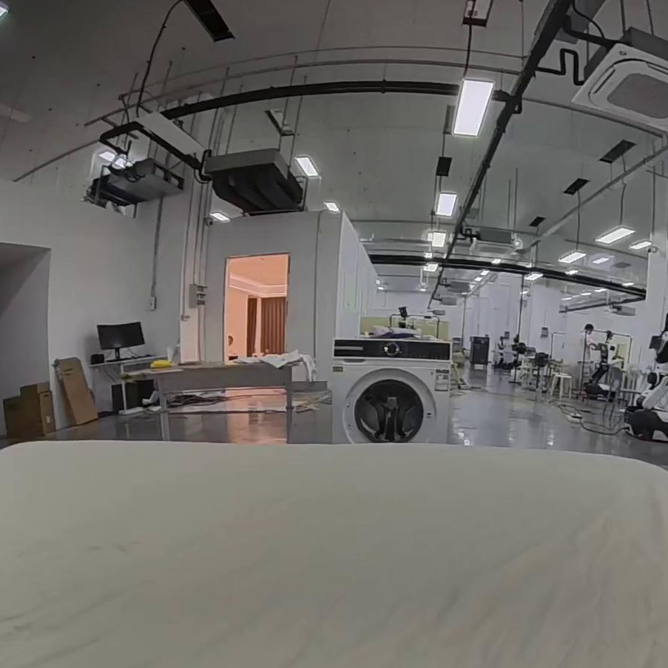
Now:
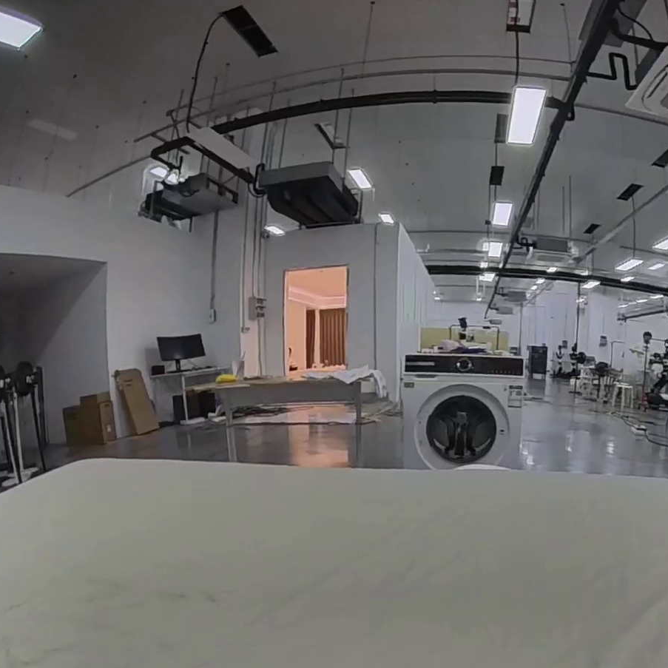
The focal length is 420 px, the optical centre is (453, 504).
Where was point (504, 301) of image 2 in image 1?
[447, 292]
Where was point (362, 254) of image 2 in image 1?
[304, 242]
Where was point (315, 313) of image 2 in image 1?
[256, 301]
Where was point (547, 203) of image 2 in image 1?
[493, 195]
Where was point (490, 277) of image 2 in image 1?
[434, 268]
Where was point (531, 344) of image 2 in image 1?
[474, 335]
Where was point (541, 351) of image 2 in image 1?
[483, 341]
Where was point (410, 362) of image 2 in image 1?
[340, 346]
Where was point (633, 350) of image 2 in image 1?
[574, 341]
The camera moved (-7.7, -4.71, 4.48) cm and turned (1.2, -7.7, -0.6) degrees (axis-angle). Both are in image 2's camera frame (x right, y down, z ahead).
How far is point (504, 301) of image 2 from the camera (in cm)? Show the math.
In image 1: (447, 292)
Lens distortion: too large to triangulate
Estimated depth ≈ 723.9 cm
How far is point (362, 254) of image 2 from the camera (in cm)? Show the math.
In image 1: (304, 242)
Lens distortion: too large to triangulate
Estimated depth ≈ 590.6 cm
